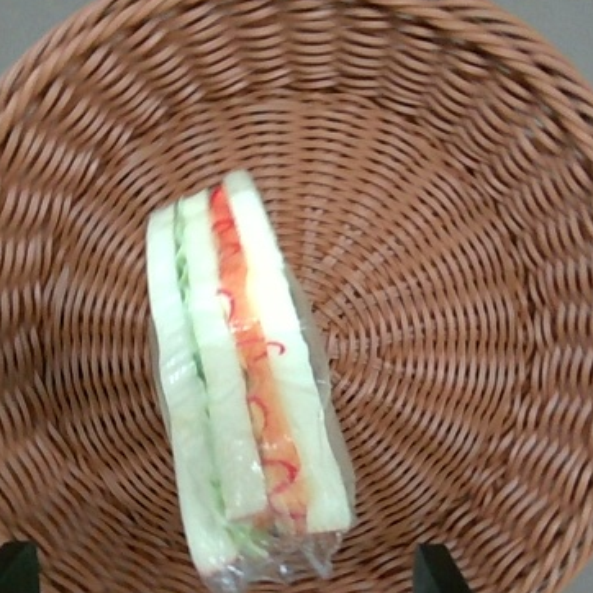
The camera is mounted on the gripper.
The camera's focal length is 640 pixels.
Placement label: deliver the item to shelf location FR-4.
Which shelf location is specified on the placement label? The specified shelf location is FR-4.
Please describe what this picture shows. The picture shows a plastic-wrapped sandwich lying in a round, brown woven basket, with dark gripper tips visible at the lower edge.
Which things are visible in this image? A wrapped sandwich, a woven basket and dark gripper tips
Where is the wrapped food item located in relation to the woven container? Inside the woven container
Does the robot need to move its hand up or down, as its camera sees things, to point at the sandwich located at <243, 384>? up
Tell me if the reddish-brown woven basket located at <470, 195> is further right than the fingers. Yes
